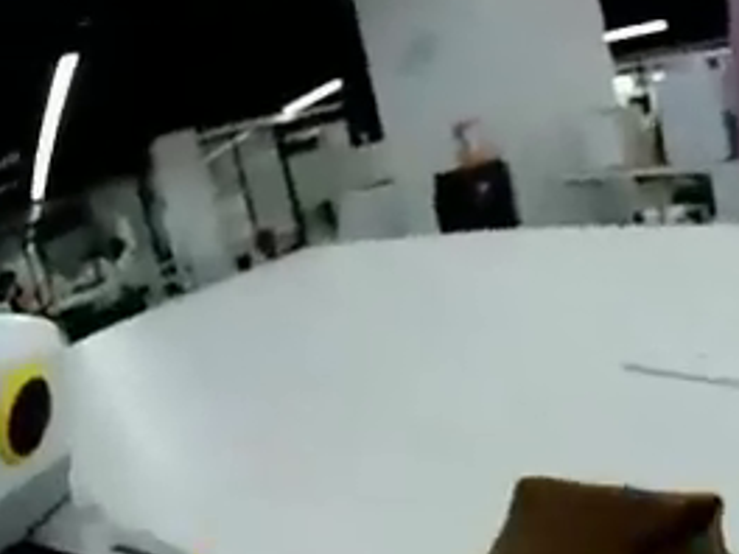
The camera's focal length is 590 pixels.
1. Pixel [382, 6] — depth?
A: 3.34 meters B: 5.44 meters
A
2. quick q: pixel [76, 62] under 10 meters from the cam?
A: Yes B: No
A
3. Please give distance of pixel [382, 6] from pixel [155, 197].
A: 1.47 meters B: 3.05 meters
B
4. If I'm looking through this camera, how far away is pixel [690, 289]?
A: 0.61 meters B: 1.31 meters
A
5. Camera distance of pixel [155, 197]?
A: 9.86 meters B: 5.42 meters C: 2.98 meters
B
6. For the log: distance between pixel [4, 188] and pixel [68, 225]?
A: 0.80 meters B: 2.35 meters C: 4.03 meters D: 1.37 meters
A
7. hey which is further back, pixel [608, 60] or pixel [68, 225]
A: pixel [608, 60] B: pixel [68, 225]
B
8. Please tell me the depth of pixel [4, 188] as seen from the camera.
A: 1.86 meters B: 3.00 meters C: 4.85 meters
C
